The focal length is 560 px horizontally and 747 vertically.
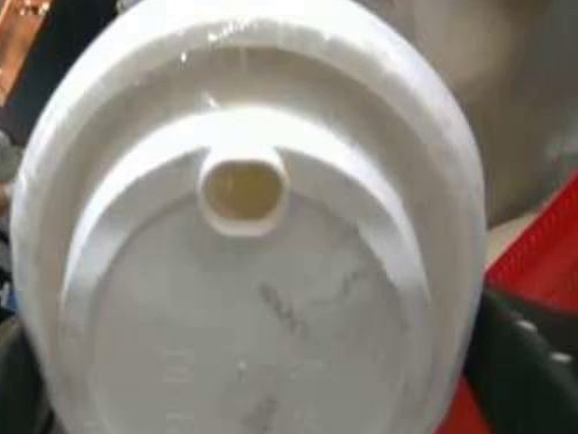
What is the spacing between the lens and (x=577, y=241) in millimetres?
190

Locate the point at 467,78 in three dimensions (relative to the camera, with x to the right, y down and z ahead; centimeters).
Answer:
(11.1, -6.5, 38.5)

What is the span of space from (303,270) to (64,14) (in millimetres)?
1306

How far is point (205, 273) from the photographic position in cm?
10.7

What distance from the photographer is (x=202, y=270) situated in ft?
0.351

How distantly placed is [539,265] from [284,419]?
0.351ft

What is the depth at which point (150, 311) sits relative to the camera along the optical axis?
0.109 m

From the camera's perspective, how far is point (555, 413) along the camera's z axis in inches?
3.99

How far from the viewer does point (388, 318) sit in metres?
0.114

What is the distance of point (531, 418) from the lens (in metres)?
0.107

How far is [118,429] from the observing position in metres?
0.117

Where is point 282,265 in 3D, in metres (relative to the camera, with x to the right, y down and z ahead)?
(-0.002, 0.007, 0.108)

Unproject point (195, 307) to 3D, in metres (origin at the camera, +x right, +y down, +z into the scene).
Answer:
(-0.019, 0.014, 0.110)

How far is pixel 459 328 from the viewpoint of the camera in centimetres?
12.0
